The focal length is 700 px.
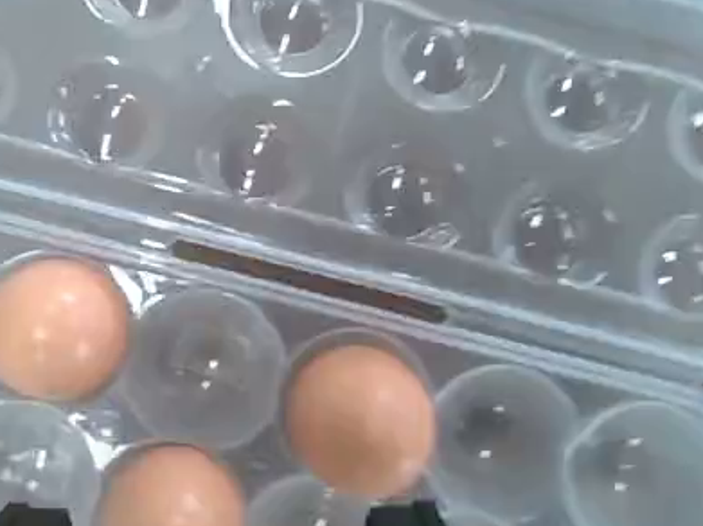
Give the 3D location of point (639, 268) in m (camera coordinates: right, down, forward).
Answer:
(0.089, 0.002, 0.230)

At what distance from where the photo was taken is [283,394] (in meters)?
0.211

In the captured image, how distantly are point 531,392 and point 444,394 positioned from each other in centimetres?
2.7

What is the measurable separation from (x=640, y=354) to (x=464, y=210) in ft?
0.221

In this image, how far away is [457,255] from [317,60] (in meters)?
0.075

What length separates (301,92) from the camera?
220 mm

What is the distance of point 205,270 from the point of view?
7.84 inches

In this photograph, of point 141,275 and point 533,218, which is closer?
point 141,275

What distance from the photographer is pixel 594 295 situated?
22.6 cm

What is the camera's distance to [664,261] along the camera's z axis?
0.232 m

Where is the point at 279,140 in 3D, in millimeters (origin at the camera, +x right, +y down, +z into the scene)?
(-23, -38, 218)

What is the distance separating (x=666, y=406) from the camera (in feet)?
0.727

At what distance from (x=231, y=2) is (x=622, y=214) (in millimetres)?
140

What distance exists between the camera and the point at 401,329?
0.209m

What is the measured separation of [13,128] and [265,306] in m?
0.095

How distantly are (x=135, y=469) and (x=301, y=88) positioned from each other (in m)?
0.127

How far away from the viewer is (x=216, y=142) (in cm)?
21.5

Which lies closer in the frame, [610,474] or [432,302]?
[432,302]

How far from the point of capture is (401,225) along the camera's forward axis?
0.221 m

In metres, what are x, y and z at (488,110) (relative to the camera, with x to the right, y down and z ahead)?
(0.042, -0.048, 0.228)
